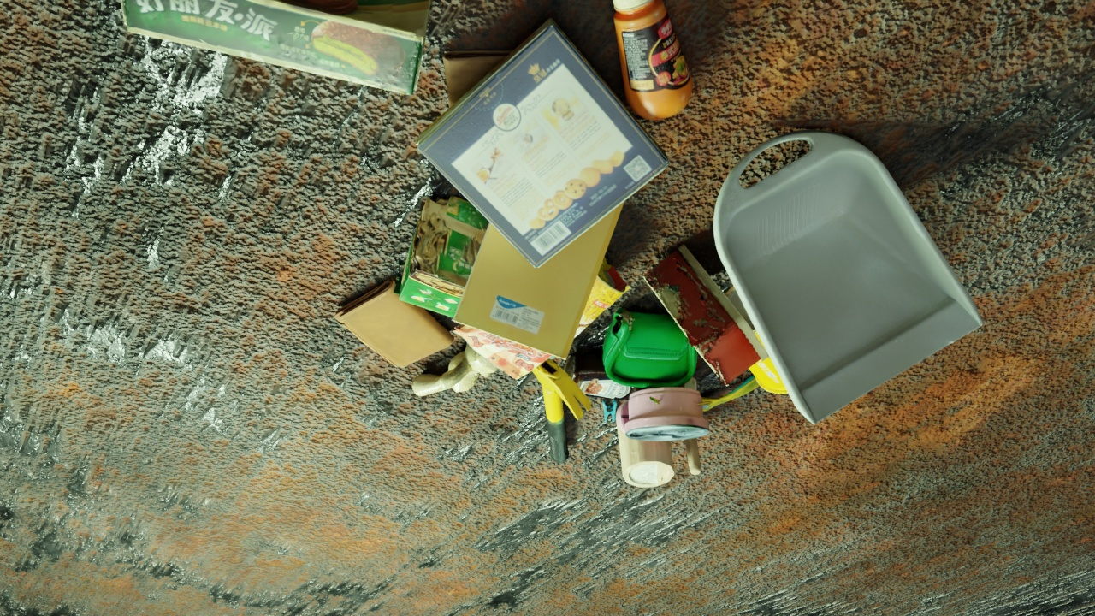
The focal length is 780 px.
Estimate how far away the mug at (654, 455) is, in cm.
122.4
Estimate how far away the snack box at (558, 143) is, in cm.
78.9
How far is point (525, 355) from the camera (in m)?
0.954
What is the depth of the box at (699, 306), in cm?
93.9
